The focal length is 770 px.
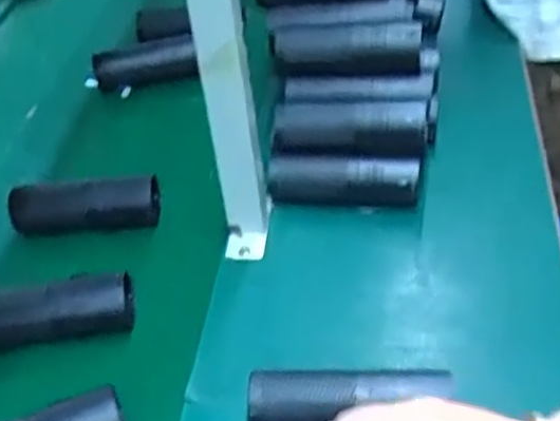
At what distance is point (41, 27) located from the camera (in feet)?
5.071

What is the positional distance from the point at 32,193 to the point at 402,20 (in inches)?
18.60

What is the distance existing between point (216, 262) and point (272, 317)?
14.0 centimetres

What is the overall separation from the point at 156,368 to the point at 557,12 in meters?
0.756

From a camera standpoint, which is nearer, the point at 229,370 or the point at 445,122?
the point at 229,370

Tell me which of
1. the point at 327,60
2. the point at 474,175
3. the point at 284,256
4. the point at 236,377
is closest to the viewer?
the point at 236,377

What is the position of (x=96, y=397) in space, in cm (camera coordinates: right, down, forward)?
(-15.2, 15.5, 63.1)

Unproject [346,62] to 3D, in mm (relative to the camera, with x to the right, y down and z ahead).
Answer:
(78, -174, 906)

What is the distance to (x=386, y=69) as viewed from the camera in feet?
2.915

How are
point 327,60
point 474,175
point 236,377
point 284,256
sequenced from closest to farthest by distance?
1. point 236,377
2. point 284,256
3. point 327,60
4. point 474,175

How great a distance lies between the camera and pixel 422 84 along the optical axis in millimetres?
867

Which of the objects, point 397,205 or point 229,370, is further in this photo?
point 397,205

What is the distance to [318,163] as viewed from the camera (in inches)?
33.55

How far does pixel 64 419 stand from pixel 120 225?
28.8 centimetres

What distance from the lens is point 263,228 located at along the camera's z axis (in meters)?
0.819

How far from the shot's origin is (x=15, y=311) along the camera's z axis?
2.414 feet

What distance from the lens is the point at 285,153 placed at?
872 mm

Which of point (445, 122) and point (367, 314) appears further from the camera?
point (445, 122)

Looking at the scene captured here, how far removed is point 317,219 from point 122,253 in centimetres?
22.7

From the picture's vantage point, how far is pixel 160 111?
107.6 centimetres

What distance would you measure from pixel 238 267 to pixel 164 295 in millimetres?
117

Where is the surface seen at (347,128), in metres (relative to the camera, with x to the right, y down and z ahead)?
(0.073, -0.090, 0.838)

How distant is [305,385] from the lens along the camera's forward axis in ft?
2.034
